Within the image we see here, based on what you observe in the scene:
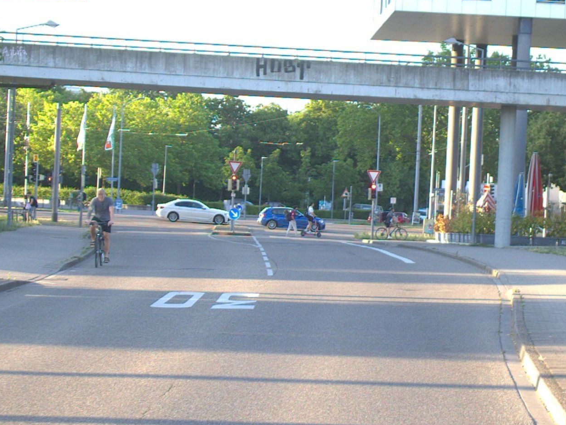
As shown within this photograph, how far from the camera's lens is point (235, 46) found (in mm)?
59364

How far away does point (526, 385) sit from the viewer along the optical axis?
1389 centimetres

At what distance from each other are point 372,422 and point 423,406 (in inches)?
40.4

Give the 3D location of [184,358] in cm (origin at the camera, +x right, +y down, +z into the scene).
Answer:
(-99, 146, 1565)

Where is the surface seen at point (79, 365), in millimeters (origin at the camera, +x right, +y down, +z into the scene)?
(-1937, 1446, 14855)

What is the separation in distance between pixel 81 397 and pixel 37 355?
3.39m

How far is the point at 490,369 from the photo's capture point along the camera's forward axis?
15.2 meters

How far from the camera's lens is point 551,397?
12377 millimetres

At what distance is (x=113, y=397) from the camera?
488 inches

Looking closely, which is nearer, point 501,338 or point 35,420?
point 35,420

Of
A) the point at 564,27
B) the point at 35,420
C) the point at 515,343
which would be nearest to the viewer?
the point at 35,420

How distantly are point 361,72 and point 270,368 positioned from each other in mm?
45131

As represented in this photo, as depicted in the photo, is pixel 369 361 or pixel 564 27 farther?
pixel 564 27

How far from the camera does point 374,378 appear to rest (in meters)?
14.2

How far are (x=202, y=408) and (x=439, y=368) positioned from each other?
4.08 metres

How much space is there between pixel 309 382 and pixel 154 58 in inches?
1820

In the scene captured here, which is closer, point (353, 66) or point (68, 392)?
point (68, 392)

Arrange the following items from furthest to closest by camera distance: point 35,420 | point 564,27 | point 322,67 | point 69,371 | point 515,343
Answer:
point 564,27 > point 322,67 > point 515,343 > point 69,371 > point 35,420

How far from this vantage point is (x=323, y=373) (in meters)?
14.5

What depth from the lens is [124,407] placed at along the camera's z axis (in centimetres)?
1182

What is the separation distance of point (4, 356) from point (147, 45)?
44499 mm

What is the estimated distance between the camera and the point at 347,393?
13013 millimetres

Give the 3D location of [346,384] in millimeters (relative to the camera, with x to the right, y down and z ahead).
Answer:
(554, 1497, 13696)
